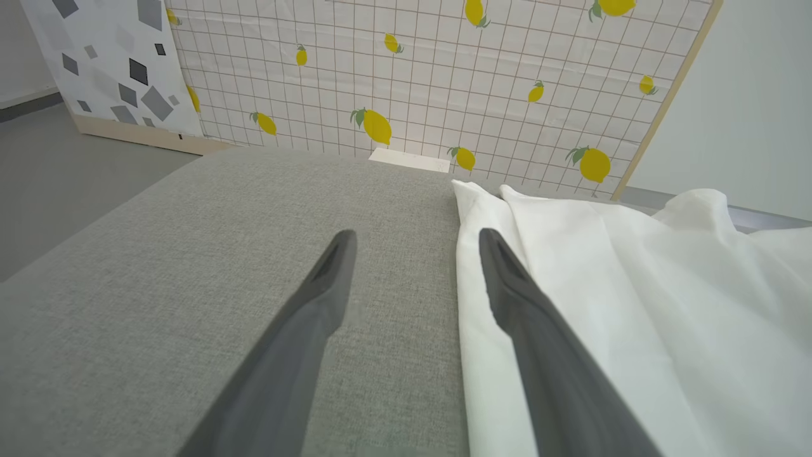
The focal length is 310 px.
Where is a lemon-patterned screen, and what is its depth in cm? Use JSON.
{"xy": [413, 76], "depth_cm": 75.7}
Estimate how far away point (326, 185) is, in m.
0.32
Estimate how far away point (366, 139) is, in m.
0.88
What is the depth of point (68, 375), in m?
0.15
